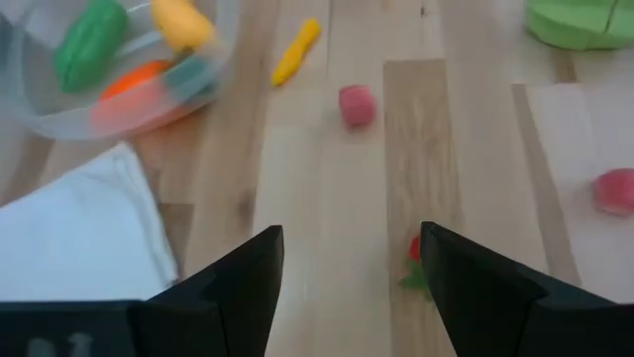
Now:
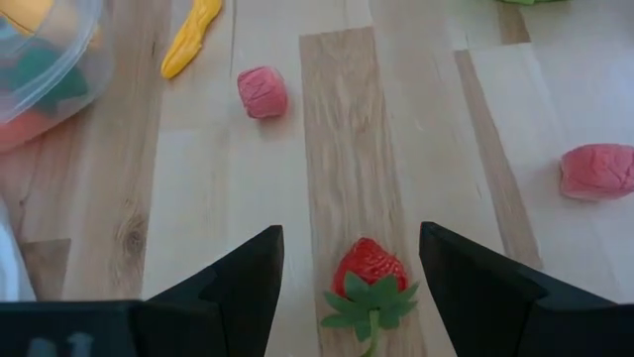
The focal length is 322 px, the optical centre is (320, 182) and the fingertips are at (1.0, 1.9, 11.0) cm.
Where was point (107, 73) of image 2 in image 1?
[229, 78]
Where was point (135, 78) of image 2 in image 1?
[247, 83]
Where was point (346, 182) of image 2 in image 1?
[417, 182]
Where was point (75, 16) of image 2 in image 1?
[221, 35]
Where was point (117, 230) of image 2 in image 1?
[231, 201]
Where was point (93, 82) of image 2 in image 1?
[219, 84]
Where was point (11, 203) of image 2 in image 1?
[149, 171]
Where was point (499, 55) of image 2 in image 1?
[552, 92]
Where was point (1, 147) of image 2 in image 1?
[147, 127]
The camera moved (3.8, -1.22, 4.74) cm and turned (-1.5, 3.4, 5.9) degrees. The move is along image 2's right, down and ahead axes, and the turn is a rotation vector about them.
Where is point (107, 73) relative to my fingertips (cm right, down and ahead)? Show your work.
Match in image 1: (229, 78)
Lens distortion: small
With the camera's turn undone = (229, 78) rotated by (1.5, -3.4, -5.9) degrees = (196, 78)
Disparity in x = 196 - 107 = 89 px
Pixels from centre = 196 - 320 = -124 px
Depth = (focal length * move right - pixels from centre * move ahead) / disparity = (322 * 3.8 - (-124) * 4.74) / 89 = (1223.6 - (-587.76)) / 89 = 1811.36 / 89 = 20.4 cm
Right of the camera ~ -13.7 cm
Down from the camera ~ -6.9 cm
From the fingertips = (right, down, depth) - fingertips = (-13.7, -6.9, 20.4) - (1.0, 1.9, 11.0) = (-14.7, -8.8, 9.4) cm
Would closing now pinch that exact spot? no
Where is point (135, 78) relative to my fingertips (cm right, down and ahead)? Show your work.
Match in image 1: (247, 83)
Lens distortion: small
With the camera's turn undone = (247, 83) rotated by (1.5, -3.4, -5.9) degrees = (215, 81)
Disparity in x = 215 - 135 = 80 px
Pixels from centre = 215 - 320 = -105 px
Depth = (focal length * move right - pixels from centre * move ahead) / disparity = (322 * 3.8 - (-105) * 4.74) / 80 = (1223.6 - (-497.7)) / 80 = 1721.3 / 80 = 21.5 cm
Right of the camera ~ -12.5 cm
Down from the camera ~ -7.0 cm
From the fingertips = (right, down, depth) - fingertips = (-12.5, -7.0, 21.5) - (1.0, 1.9, 11.0) = (-13.5, -8.9, 10.5) cm
Would closing now pinch that exact spot? no
